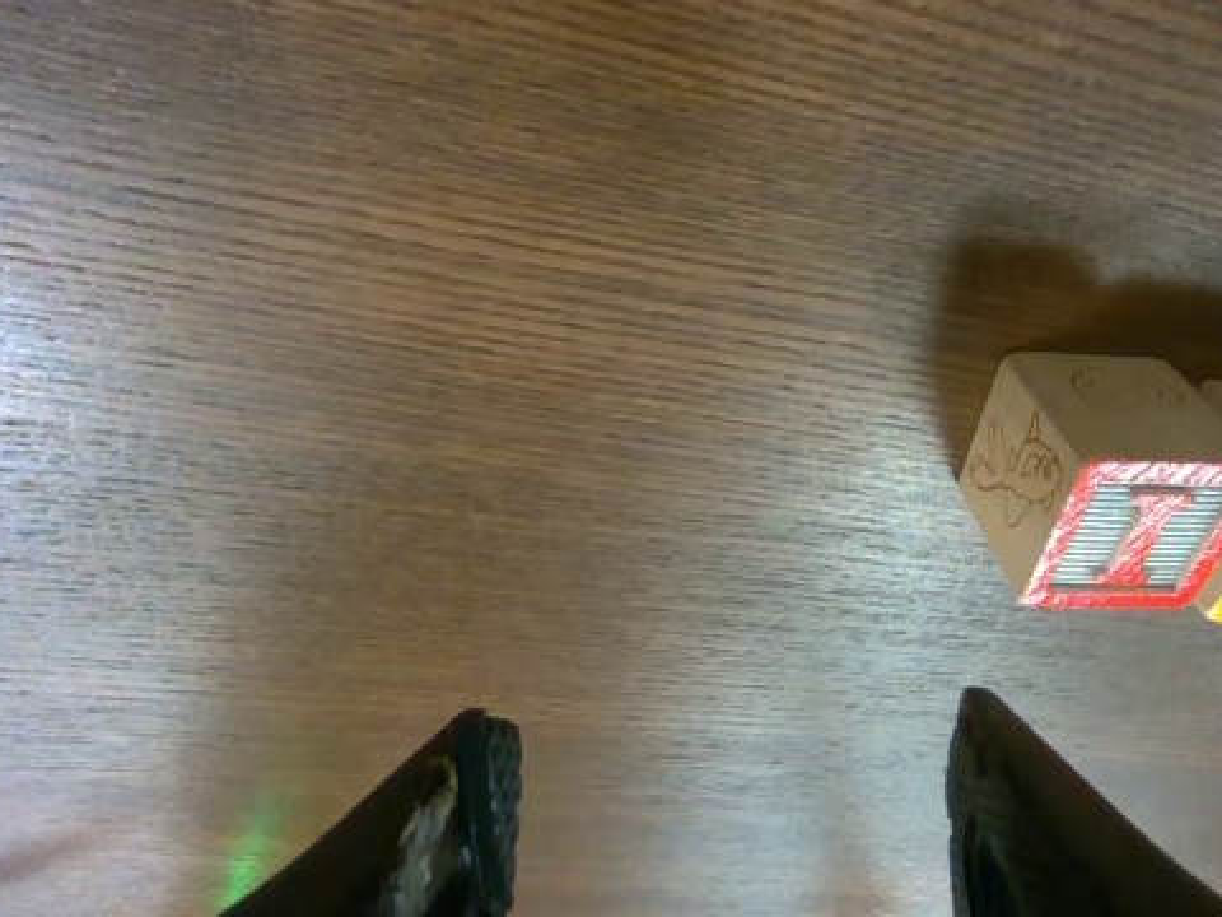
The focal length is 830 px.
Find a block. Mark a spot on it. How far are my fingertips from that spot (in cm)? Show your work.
Where the fingertips would meet: at (694, 752), depth ≈ 9.5 cm
Block: at (1113, 482), depth ≈ 11.6 cm
Forward = object depth - fingertip depth = 11.6 - 9.5 = 2.1 cm
Right of the fingertips ≈ 5.9 cm
Down from the fingertips ≈ -3.1 cm
Total distance = √(forward² + right² + down²) = √(2.1² + 5.9² + (-3.1)²) = 7.0 cm
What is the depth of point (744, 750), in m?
0.199
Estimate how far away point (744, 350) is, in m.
0.133
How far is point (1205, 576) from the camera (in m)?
0.129
